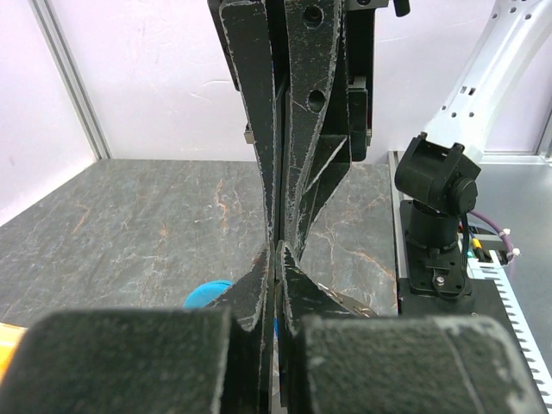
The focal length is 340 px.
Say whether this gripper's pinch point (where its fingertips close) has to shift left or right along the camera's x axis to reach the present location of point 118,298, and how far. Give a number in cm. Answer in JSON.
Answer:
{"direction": "left", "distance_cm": 21.3}

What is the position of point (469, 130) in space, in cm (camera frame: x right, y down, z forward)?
(20.8, -8.5, 37.0)

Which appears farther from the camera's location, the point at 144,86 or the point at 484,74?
the point at 144,86

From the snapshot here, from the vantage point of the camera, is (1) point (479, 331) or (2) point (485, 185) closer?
(1) point (479, 331)

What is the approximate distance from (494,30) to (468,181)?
0.165 metres

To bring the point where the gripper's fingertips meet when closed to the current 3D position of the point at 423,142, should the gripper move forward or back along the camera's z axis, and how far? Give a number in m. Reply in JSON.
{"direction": "forward", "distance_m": 0.252}

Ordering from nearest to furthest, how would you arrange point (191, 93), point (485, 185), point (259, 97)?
point (259, 97) → point (485, 185) → point (191, 93)

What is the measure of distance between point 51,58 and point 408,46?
755mm

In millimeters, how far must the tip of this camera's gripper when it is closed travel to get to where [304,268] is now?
322

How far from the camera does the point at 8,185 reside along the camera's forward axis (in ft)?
2.181

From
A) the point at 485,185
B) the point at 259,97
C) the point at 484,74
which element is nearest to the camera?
the point at 259,97

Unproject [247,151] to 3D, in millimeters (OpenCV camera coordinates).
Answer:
(-80, -134, 802)

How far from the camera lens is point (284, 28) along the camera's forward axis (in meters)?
0.143

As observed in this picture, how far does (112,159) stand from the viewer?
0.836m

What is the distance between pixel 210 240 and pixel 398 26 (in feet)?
1.649

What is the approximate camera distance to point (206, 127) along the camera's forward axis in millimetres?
787

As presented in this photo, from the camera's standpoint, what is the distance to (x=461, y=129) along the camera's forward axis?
372 mm

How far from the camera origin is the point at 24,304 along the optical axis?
44.9 cm

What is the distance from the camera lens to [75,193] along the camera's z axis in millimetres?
705

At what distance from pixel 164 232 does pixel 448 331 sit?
1.862 ft

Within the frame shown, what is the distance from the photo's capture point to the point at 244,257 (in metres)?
0.491

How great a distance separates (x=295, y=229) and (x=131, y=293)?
0.370 meters

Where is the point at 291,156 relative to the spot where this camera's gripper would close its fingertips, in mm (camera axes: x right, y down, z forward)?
(7, -42, 5)

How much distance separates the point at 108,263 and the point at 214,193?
0.745 ft

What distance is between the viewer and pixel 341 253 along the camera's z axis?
48.1 centimetres

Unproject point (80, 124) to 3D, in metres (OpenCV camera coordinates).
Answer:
(-0.495, -0.206, 0.828)
